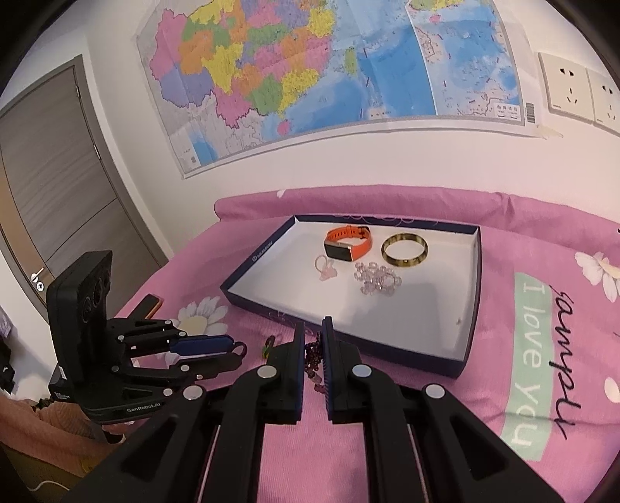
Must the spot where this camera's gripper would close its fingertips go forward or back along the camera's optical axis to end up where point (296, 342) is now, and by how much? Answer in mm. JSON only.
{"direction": "back", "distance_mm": 33}

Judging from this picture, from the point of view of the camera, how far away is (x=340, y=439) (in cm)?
14.9

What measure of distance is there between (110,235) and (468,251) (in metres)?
1.602

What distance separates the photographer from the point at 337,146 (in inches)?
14.68

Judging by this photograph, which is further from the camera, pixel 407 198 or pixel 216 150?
pixel 216 150

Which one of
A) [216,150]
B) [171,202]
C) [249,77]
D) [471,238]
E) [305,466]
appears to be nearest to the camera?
[305,466]

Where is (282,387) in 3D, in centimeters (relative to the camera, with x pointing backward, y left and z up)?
(-7.3, 1.0, -4.1)

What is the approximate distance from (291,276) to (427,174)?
260 mm

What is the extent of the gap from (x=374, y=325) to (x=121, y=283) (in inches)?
60.44

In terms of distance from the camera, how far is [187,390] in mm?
64

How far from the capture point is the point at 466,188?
0.958 feet

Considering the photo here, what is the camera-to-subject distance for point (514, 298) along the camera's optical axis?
0.179 m

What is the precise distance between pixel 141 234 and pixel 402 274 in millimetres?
1504

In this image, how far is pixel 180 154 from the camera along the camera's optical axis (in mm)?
632

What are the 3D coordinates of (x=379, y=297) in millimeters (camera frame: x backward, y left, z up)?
(-249, -74, -32)

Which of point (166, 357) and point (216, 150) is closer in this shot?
point (166, 357)

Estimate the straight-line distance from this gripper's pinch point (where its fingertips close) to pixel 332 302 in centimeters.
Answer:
13.9

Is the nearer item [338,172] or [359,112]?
[359,112]

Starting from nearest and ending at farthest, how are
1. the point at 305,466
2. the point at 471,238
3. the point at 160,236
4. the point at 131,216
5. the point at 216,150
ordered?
the point at 305,466
the point at 471,238
the point at 216,150
the point at 131,216
the point at 160,236

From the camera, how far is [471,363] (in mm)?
158

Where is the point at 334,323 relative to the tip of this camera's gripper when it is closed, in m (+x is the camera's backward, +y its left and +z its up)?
(-0.114, -0.023, -0.022)

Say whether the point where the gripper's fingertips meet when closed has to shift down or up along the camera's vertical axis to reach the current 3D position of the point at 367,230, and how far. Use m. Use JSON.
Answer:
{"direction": "up", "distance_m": 0.089}

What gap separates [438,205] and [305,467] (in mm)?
367

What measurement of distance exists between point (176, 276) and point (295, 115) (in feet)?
1.304

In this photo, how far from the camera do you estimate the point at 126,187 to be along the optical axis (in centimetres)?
104.4

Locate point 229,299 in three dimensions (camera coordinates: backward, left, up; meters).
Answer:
(-0.308, 0.111, -0.043)

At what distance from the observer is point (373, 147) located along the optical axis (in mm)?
340
